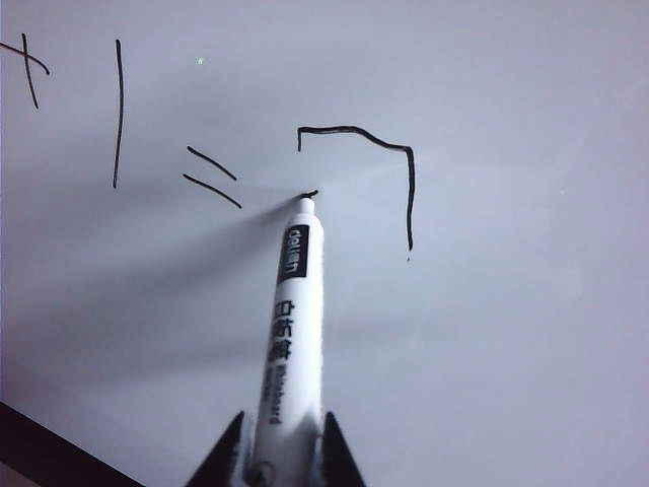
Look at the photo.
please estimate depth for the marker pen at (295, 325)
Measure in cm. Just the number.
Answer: 12.2
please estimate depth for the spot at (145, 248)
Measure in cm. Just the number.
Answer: 24.0
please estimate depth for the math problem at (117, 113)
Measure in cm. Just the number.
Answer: 20.4
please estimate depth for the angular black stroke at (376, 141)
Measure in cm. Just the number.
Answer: 16.8
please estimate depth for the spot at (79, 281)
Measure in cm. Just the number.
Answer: 27.6
